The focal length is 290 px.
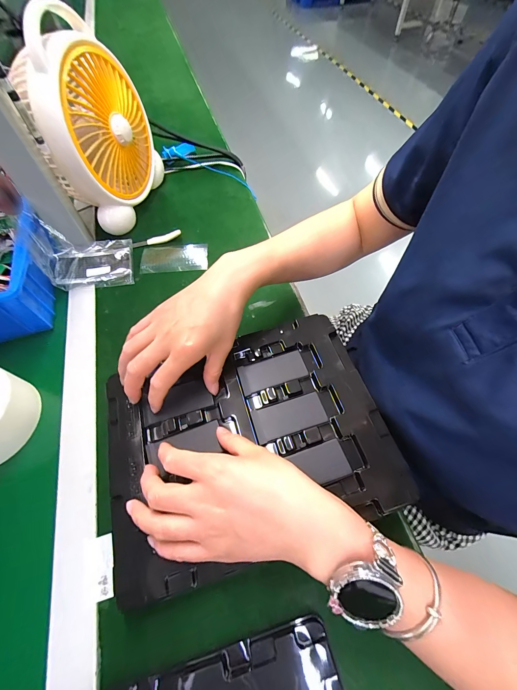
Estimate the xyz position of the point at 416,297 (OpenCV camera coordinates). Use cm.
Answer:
(13.2, -3.9, 23.8)

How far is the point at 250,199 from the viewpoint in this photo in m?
0.566

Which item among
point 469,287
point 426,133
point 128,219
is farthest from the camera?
point 128,219

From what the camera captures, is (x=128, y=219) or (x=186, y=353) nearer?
(x=186, y=353)

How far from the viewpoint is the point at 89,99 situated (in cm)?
38.7

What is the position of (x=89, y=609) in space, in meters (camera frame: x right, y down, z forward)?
(-0.154, 0.240, 0.259)

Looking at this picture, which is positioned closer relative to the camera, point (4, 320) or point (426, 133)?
point (426, 133)

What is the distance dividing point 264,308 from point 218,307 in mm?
145

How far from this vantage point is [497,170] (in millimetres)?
188

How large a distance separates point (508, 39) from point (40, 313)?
0.527 metres

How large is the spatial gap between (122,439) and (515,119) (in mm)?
404

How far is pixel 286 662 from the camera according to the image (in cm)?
22.4

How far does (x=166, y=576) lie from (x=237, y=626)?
0.258 feet

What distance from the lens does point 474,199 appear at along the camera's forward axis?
0.655 ft

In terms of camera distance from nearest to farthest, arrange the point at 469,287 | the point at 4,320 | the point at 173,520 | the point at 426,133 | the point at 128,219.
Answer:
the point at 469,287 < the point at 173,520 < the point at 426,133 < the point at 4,320 < the point at 128,219

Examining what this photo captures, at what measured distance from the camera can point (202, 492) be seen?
0.222m

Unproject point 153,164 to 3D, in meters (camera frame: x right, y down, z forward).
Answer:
(-0.203, -0.349, 0.553)

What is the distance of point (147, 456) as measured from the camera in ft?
0.945

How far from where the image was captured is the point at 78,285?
436mm

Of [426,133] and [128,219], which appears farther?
[128,219]

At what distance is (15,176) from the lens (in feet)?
1.209

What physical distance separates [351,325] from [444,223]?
0.972 feet

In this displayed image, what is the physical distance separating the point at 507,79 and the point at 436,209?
0.256 ft
